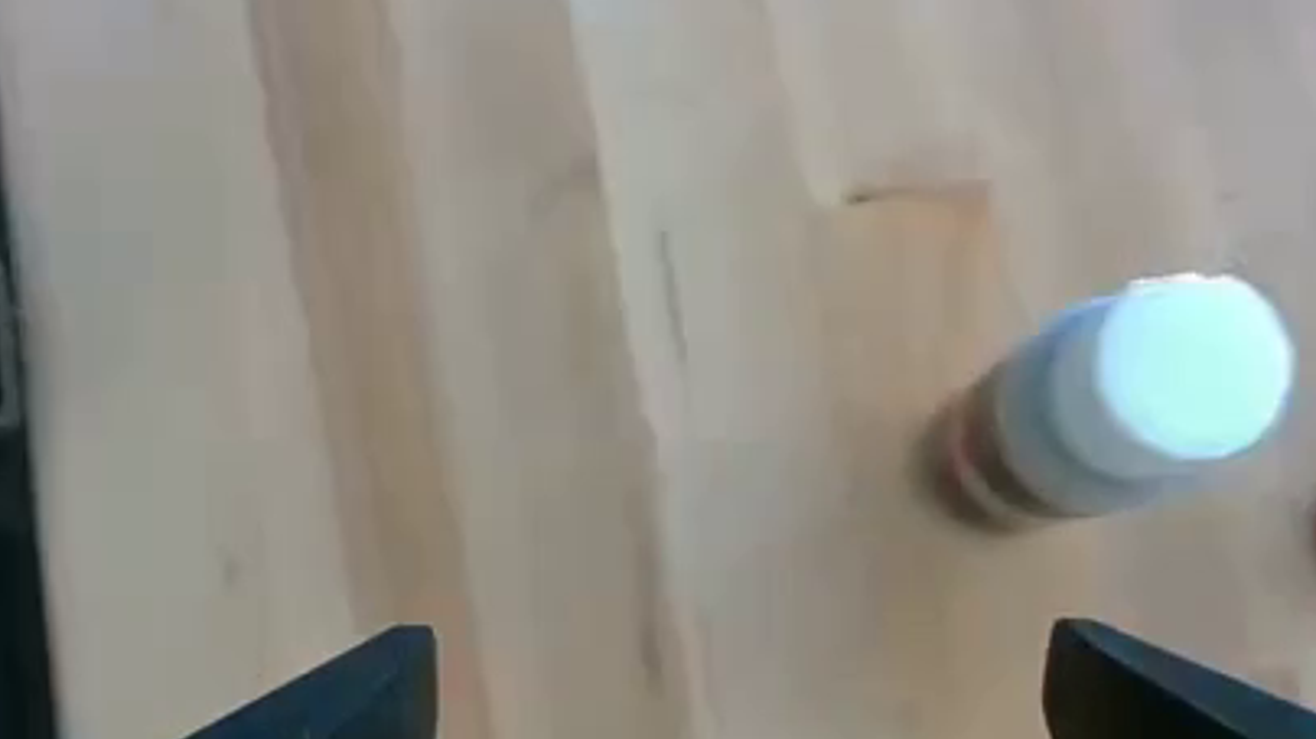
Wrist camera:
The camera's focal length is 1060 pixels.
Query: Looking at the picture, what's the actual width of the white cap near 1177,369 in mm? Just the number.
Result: 31
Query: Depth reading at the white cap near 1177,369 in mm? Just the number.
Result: 142
